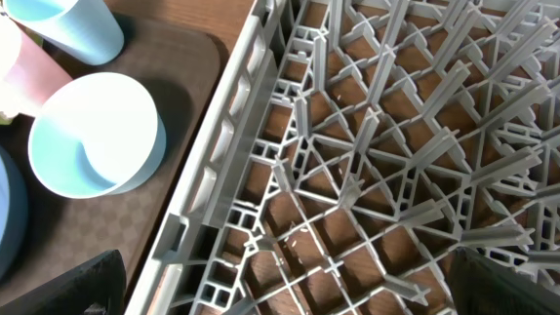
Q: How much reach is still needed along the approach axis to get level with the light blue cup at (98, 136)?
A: 23.6cm
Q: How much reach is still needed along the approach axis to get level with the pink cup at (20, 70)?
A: 20.6cm
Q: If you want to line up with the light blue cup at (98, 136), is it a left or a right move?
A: Left
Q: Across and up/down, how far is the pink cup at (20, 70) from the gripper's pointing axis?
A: Left 23.4cm and up 2.9cm
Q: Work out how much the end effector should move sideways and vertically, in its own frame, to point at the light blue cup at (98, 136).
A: Left 20.0cm and down 4.2cm
